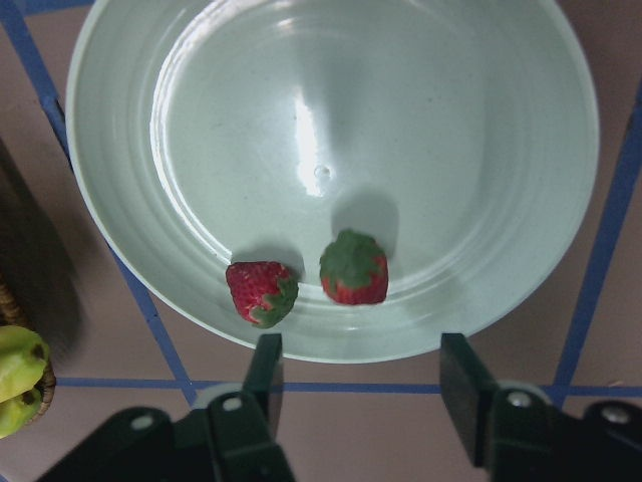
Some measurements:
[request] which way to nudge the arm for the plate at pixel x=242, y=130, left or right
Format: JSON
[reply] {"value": "left"}
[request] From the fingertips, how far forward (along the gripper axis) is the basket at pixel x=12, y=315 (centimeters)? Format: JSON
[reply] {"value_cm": 6.4}
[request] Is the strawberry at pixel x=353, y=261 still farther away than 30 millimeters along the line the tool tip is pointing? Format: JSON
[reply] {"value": true}
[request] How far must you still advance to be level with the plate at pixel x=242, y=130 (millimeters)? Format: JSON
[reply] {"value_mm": 45}
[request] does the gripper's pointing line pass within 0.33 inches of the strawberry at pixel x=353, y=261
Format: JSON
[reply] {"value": false}
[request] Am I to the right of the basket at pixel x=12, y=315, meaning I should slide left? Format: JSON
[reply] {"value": true}
